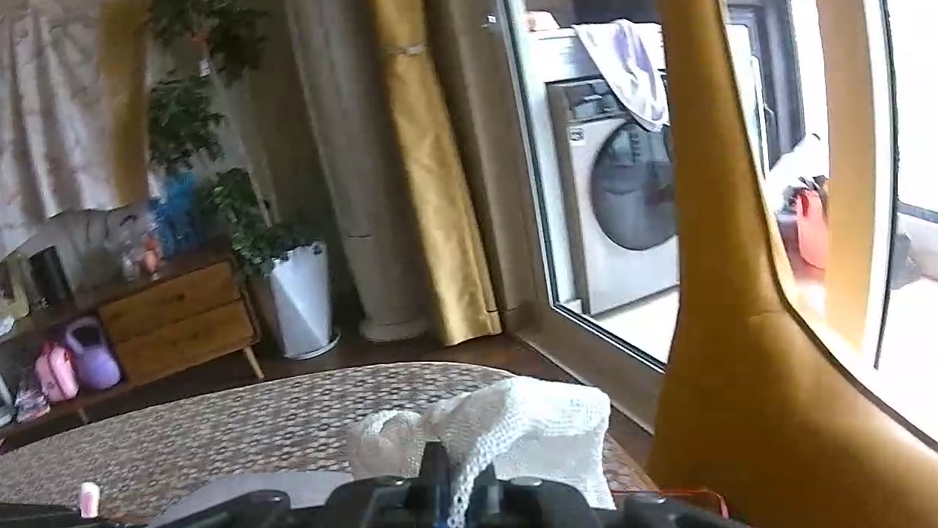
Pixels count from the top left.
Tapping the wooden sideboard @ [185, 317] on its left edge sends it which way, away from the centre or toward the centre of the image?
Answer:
Toward the centre.
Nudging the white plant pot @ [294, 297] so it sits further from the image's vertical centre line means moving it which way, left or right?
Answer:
Left.
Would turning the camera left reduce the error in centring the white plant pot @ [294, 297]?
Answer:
Yes.
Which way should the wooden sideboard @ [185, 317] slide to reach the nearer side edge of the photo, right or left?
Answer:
Left.
